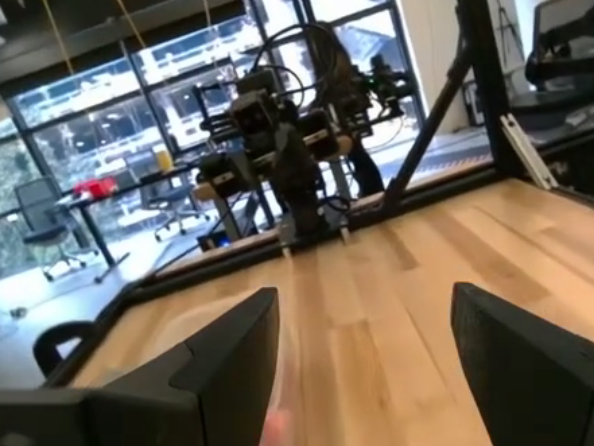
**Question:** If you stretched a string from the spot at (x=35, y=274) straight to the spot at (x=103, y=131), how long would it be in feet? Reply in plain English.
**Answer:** About 5.4 ft apart.

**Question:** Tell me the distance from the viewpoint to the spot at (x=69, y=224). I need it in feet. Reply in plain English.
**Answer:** Around 14.8 ft.

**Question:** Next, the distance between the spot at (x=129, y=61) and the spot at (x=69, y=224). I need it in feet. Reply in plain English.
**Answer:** Approximately 5.7 ft.

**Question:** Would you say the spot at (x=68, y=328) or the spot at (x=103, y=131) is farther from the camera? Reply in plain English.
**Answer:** The spot at (x=103, y=131) is the farther one.

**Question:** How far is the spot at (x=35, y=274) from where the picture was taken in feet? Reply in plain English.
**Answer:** About 15.2 ft.

